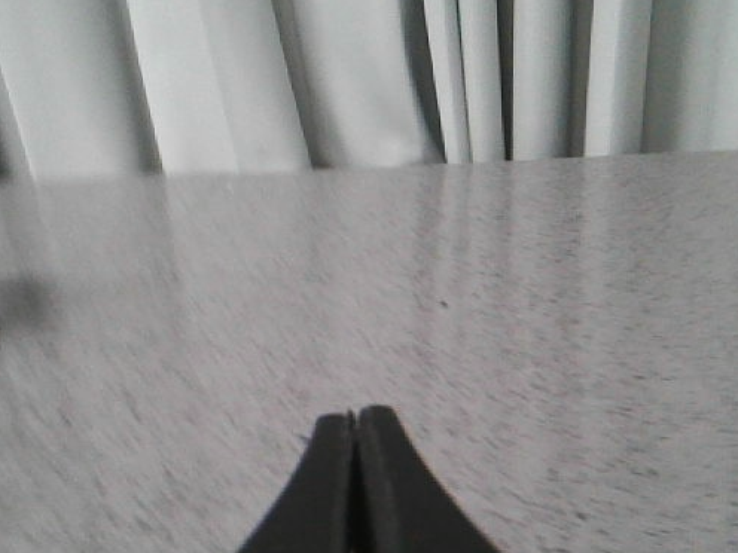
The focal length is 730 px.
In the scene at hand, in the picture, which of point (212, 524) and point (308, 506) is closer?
point (308, 506)

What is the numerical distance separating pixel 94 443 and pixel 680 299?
0.896 ft

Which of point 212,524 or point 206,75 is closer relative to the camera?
point 212,524

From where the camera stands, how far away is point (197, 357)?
13.37 inches

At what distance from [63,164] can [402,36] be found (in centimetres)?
31.8

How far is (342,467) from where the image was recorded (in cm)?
9.3

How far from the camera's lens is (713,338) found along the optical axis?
0.323 metres

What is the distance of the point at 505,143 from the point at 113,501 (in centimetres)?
47.1

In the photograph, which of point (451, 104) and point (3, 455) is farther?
point (451, 104)

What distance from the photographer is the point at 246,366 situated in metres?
0.329

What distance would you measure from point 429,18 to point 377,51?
0.053 meters

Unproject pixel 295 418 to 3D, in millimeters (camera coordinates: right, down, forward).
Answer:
(-29, 56, 290)

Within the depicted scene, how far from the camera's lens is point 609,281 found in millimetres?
383

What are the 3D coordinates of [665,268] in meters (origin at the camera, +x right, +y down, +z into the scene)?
(0.158, -0.004, 0.393)

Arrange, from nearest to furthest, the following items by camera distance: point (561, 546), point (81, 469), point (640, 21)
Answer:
point (561, 546) → point (81, 469) → point (640, 21)

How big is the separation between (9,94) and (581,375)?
0.539m

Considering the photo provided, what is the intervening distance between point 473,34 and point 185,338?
361mm

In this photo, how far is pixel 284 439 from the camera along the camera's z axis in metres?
0.278

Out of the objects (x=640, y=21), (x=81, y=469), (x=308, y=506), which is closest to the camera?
(x=308, y=506)

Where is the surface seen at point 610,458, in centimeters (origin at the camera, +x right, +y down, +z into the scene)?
(8.3, 6.3, 25.5)

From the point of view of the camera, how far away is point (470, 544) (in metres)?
0.076

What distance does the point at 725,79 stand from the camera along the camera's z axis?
23.39 inches

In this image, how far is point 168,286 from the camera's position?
417 millimetres
